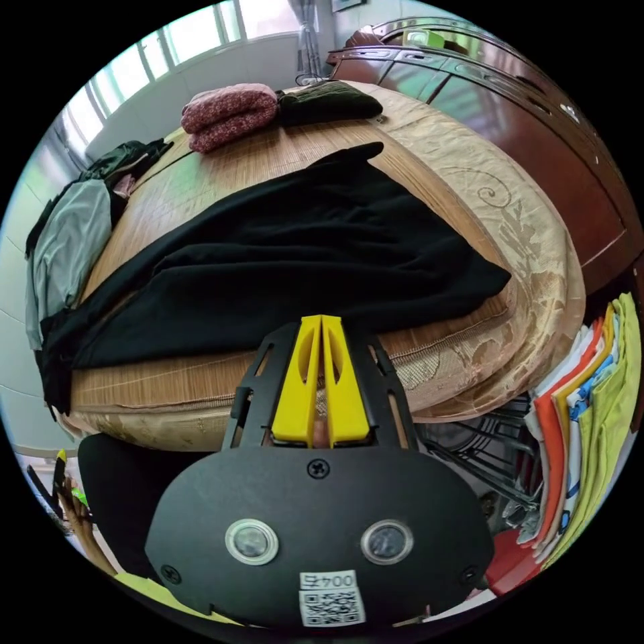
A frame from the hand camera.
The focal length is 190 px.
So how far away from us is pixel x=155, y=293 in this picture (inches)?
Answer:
About 7.7 inches
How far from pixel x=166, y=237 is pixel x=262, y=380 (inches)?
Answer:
About 12.4 inches
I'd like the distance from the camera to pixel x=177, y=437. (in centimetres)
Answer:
About 17.7 centimetres
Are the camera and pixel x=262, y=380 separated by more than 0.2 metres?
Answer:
No
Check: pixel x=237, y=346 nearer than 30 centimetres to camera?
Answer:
Yes
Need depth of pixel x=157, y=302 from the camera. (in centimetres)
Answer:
About 19.5 centimetres
